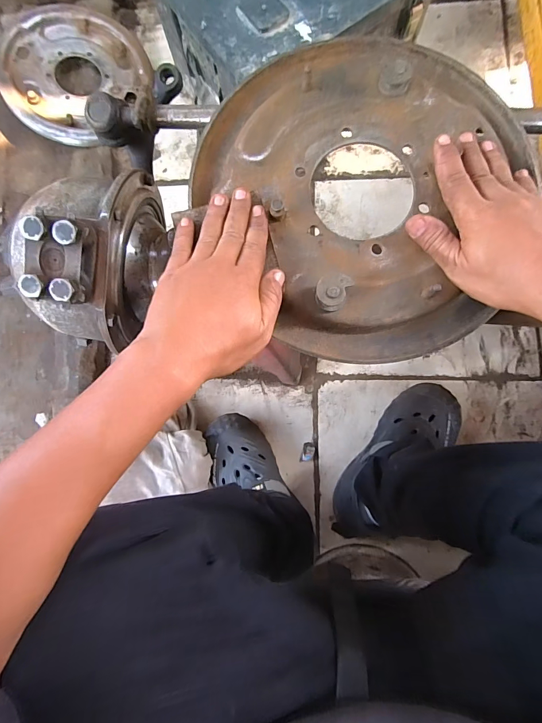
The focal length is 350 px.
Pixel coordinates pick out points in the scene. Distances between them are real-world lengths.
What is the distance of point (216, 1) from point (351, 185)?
0.36 m

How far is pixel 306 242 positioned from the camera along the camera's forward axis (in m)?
0.31

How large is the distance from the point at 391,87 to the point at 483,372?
50.6cm

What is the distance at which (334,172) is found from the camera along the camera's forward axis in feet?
2.30

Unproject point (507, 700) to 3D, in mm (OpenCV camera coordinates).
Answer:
(167, 238, 262)

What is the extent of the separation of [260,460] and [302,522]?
0.11 meters

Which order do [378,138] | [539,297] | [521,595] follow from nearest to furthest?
1. [539,297]
2. [521,595]
3. [378,138]

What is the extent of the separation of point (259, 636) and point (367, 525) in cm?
31.2

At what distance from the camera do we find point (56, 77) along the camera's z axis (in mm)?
666

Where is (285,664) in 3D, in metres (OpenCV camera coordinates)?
(0.010, 0.224, 0.271)

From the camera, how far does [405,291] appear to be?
29.9cm

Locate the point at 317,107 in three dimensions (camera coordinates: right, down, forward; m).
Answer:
(0.042, -0.233, 0.311)

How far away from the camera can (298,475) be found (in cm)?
63.3

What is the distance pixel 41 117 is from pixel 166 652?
0.86 meters

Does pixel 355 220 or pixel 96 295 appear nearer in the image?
pixel 96 295

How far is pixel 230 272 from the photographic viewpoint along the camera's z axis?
26.2 centimetres

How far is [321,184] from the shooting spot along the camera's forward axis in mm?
696

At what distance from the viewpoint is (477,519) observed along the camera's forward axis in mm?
356

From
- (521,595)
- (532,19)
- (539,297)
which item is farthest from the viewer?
(532,19)

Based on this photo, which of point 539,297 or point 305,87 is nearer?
point 539,297

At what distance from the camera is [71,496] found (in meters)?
0.20

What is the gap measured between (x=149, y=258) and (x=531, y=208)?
1.060ft
